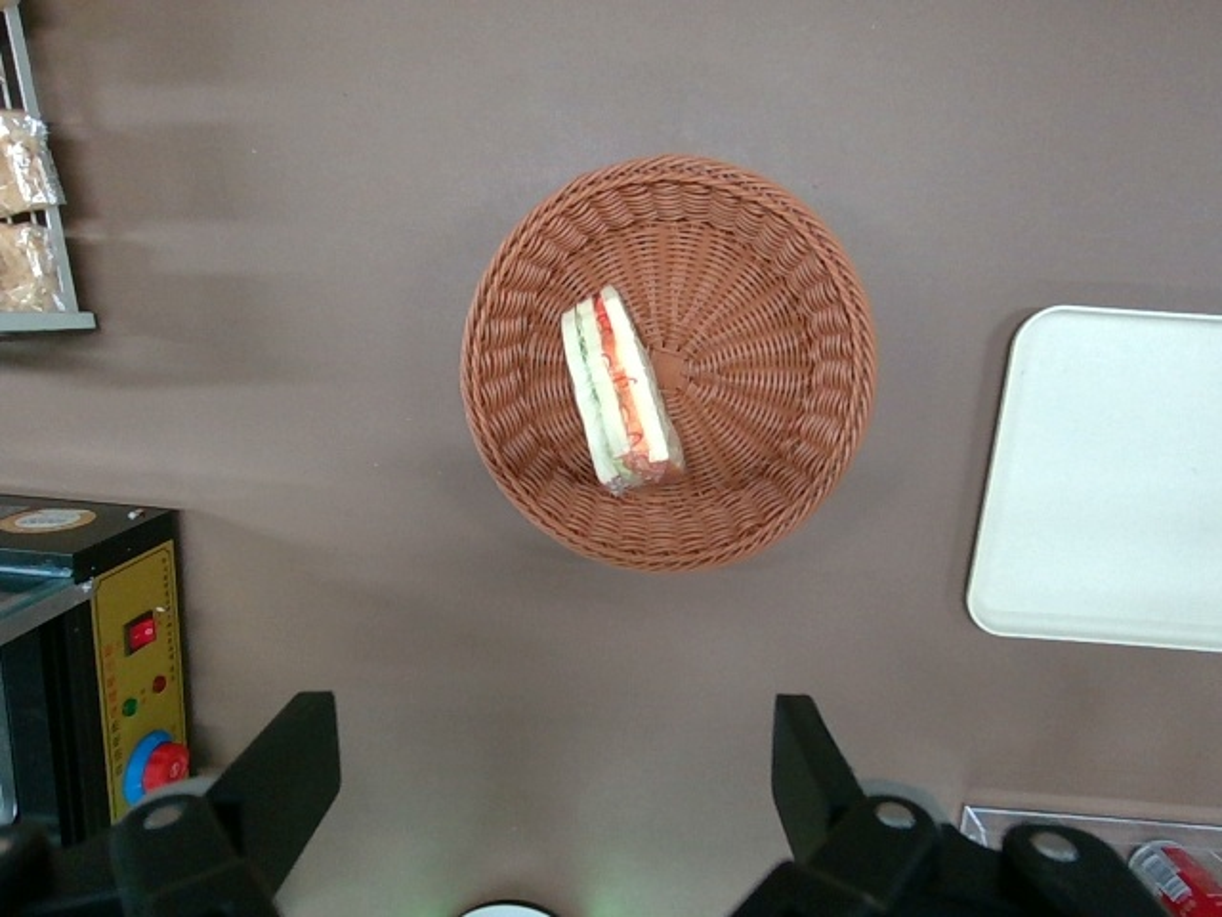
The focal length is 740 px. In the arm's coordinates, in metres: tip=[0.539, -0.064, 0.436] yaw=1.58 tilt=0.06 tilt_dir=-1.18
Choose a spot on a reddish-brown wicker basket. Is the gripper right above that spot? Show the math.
Reddish-brown wicker basket: at (745, 297)
Where the gripper would land: (622, 458)
Offset right in the image ≈ 0.088 m
Offset up in the image ≈ 0.102 m
Image right, in the arm's axes = (cos(yaw), sin(yaw)) = (cos(1.58), sin(1.58)) = (-0.009, 1.000)
Image up, in the arm's axes = (-sin(yaw), cos(yaw)) = (-1.000, -0.009)
Move = offset right × image right + offset up × image up = 0.088 × (-0.009, 1.000) + 0.102 × (-1.000, -0.009) = (-0.103, 0.087) m
Goal = tip + move = (0.539, -0.064) + (-0.103, 0.087) = (0.436, 0.023) m
Length of the move = √((-0.103)² + 0.087²) = 0.135 m
Lined up (within 0.02 m)? 0.135 ≥ 0.02, so no
